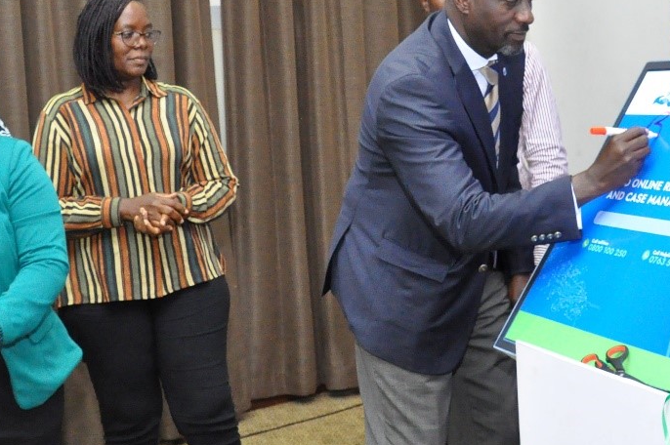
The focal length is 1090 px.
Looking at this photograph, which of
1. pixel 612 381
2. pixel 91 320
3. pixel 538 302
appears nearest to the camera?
pixel 612 381

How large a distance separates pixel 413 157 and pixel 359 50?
2474 mm

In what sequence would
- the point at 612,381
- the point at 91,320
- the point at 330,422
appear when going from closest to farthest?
the point at 612,381 → the point at 91,320 → the point at 330,422

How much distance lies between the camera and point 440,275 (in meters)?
2.14

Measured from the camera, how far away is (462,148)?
211cm

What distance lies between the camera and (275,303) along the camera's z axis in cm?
441

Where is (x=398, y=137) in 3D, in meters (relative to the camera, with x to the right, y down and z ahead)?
(0.12, -0.16, 2.04)

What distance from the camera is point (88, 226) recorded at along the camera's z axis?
9.12 feet

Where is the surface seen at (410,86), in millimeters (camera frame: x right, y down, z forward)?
(142, -255, 2024)

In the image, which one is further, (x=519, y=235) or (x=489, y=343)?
(x=489, y=343)

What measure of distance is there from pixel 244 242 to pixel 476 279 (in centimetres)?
220

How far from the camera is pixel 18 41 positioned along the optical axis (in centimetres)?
380

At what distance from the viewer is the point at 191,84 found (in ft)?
13.5

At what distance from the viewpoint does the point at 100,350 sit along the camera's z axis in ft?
9.36

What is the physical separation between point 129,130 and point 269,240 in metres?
1.54

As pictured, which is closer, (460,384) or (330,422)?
(460,384)

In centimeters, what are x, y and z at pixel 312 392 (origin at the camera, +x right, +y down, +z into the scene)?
(-9, 68, 448)

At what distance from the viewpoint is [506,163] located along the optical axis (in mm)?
2297

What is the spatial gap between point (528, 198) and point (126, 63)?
4.37 ft

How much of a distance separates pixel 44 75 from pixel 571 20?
2.05 meters

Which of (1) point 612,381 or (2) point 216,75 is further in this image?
(2) point 216,75

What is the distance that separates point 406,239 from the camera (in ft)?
7.07

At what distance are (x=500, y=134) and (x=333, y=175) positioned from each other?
2208 millimetres
